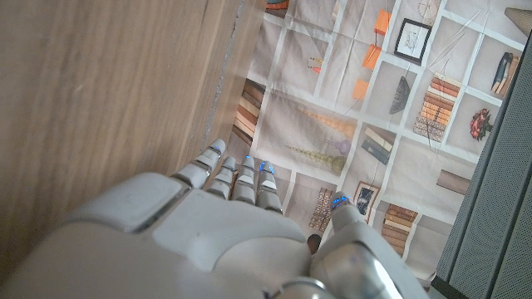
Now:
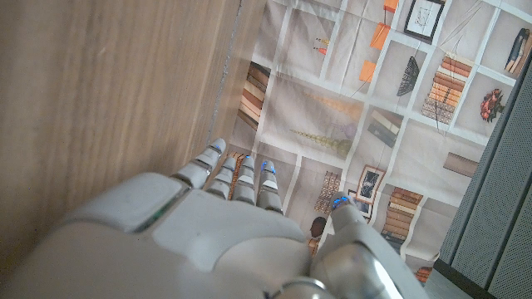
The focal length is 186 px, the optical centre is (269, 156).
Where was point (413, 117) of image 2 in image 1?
[406, 135]
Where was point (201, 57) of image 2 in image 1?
[192, 81]
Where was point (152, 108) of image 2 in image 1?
[136, 136]
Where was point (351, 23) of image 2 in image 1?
[343, 44]
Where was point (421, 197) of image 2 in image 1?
[415, 214]
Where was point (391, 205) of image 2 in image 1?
[387, 222]
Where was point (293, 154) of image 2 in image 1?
[288, 169]
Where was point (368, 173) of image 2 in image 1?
[363, 189]
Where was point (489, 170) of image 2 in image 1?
[482, 186]
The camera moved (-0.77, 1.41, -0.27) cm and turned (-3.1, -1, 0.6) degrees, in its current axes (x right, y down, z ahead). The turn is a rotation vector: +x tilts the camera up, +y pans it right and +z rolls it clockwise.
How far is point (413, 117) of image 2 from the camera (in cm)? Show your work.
Same point in image 1: (406, 135)
Lens distortion: small
Corrected for the turn = (406, 135) rotated by (3.1, 1, -0.6) degrees = (412, 123)
Disparity in y = 123 - 117 = 6 px, too small to triangulate
Depth ≈ 59.5 cm
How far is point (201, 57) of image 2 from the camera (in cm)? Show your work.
Same point in image 1: (192, 81)
Lens distortion: small, but non-square pixels can throw off triangulation
Depth ≈ 20.8 cm
